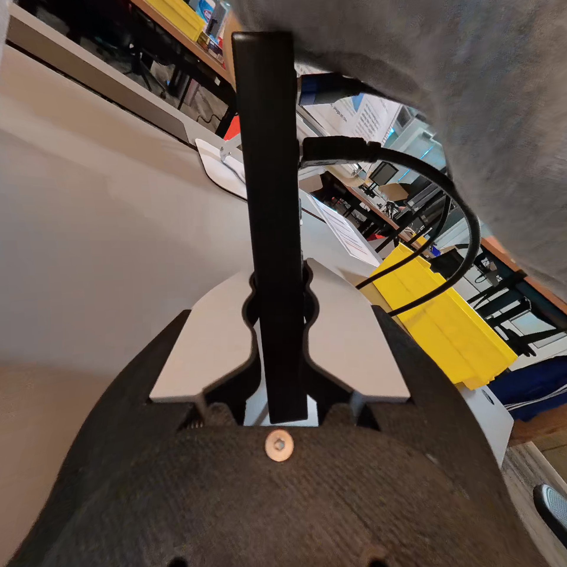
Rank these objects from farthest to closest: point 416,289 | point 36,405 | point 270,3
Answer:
point 416,289 > point 36,405 > point 270,3

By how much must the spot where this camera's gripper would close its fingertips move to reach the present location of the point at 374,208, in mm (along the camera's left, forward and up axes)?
(-966, 2382, 790)

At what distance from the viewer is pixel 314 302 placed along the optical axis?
0.098 metres

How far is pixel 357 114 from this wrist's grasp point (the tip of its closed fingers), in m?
0.384

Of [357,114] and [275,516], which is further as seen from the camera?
[357,114]

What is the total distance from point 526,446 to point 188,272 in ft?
13.970

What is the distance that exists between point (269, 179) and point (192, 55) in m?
1.829

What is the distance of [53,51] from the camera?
1.071 feet

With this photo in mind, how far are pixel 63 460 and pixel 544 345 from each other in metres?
5.699

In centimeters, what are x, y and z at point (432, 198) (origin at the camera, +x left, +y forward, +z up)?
(-72.1, 114.9, 41.1)

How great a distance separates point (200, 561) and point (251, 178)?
0.100 meters

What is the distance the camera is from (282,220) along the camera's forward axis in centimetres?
9.8

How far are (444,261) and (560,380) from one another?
7.100 feet

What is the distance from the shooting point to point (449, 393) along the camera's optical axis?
64 mm

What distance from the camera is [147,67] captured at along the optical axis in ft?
9.323

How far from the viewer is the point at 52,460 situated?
96 millimetres

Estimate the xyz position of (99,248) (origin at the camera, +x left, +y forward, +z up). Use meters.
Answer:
(0.133, 0.172, 0.025)

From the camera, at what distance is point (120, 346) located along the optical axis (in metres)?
0.139

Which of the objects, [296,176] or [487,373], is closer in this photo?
[296,176]

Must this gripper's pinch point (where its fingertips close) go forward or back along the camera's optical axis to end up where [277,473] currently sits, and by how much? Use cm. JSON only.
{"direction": "back", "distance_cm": 9.9}

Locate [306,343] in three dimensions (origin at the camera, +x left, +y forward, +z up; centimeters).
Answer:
(-0.8, 7.9, -2.0)

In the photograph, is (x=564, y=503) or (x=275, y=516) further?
(x=564, y=503)

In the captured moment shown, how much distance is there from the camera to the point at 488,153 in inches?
2.74

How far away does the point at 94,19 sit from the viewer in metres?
1.376

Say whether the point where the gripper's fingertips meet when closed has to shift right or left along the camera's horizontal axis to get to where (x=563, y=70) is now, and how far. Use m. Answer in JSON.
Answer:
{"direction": "right", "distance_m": 0.062}

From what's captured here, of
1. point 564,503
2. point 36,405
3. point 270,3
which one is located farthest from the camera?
point 564,503
